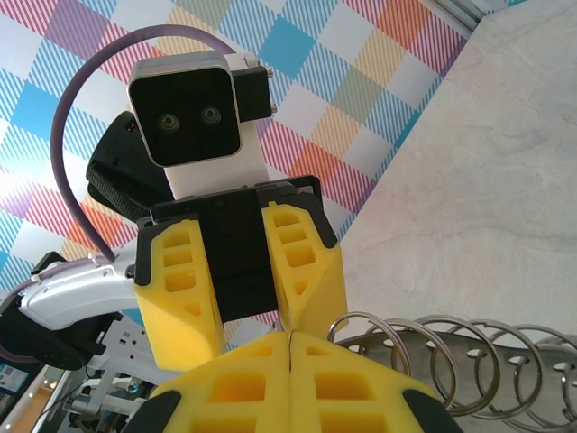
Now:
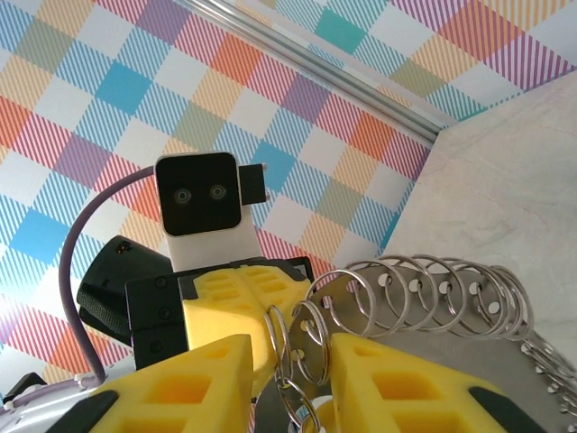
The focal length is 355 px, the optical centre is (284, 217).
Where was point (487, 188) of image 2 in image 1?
[525, 91]
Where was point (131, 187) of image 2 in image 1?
[133, 63]
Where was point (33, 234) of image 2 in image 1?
[34, 111]
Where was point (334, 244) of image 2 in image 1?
[346, 139]
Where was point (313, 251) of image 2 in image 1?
[324, 145]
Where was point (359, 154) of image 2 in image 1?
[386, 40]
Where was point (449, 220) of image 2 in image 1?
[474, 124]
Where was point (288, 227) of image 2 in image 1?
[301, 119]
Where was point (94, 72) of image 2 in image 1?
out of view
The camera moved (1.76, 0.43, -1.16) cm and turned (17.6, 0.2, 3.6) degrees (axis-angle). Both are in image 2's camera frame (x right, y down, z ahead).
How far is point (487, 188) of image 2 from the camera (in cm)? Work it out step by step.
Match in image 1: (525, 91)
Lens distortion: small
Without the rotation = (525, 91) rotated by (-17.6, -0.2, -3.6) degrees = (504, 191)
Disparity in x = 504 - 487 = 17 px
Pixels from centre = 504 - 284 = 220 px
Depth = (focal length · move right - pixels from centre · move ahead) / disparity = (355 · 1.76 - 220 · (-1.16)) / 17 = (624.8 - (-255.2)) / 17 = 880 / 17 = 51.8 cm
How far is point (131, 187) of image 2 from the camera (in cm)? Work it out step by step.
Match in image 1: (133, 63)
Lens distortion: small
Without the rotation = (133, 63) rotated by (-17.6, -0.2, -3.6) degrees = (137, 189)
Disparity in x = 137 - 131 = 6 px, too small to triangulate
Depth by eye ≈ 73.8 cm
